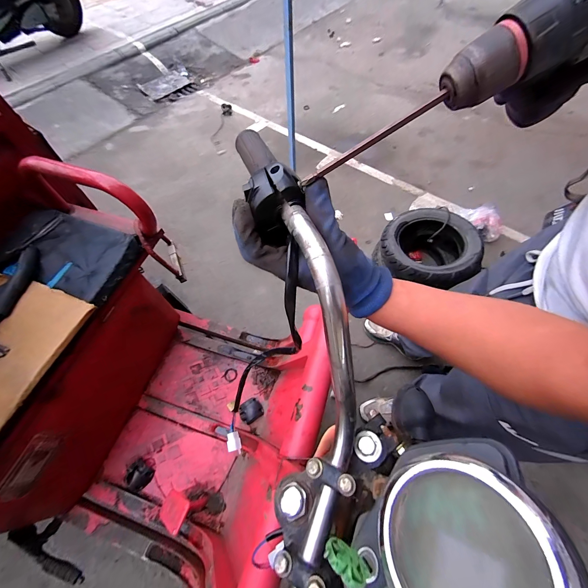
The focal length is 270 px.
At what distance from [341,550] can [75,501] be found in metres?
0.788

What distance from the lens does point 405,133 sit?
5.376 feet

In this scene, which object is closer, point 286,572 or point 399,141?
point 286,572

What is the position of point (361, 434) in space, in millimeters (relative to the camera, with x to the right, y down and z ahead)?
(71, 148, 282)

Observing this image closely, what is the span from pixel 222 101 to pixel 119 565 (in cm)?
238.7

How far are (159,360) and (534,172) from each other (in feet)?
6.181

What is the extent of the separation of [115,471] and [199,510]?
23.6 cm

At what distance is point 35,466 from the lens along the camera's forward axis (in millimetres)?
506

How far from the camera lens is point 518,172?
136.3 cm

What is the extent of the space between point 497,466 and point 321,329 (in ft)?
1.289

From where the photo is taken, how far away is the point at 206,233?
1380 mm

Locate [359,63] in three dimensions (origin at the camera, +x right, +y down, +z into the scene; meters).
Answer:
(0.491, -1.719, 2.005)

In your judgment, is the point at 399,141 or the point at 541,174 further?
the point at 399,141

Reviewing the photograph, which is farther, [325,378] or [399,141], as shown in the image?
[399,141]

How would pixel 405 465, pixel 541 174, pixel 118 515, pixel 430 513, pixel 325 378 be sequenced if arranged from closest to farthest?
pixel 430 513
pixel 405 465
pixel 325 378
pixel 118 515
pixel 541 174

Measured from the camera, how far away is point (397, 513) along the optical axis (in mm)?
184

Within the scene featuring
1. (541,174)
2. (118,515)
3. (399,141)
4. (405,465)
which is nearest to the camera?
(405,465)

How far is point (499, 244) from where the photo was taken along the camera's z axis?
124.9 cm

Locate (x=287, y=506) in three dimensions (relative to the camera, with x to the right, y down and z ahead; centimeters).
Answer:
(-0.6, 21.1, 26.7)

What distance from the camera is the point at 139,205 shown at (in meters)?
0.629

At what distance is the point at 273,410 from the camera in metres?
0.731

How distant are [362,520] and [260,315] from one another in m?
0.999

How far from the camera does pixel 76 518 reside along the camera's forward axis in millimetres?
617
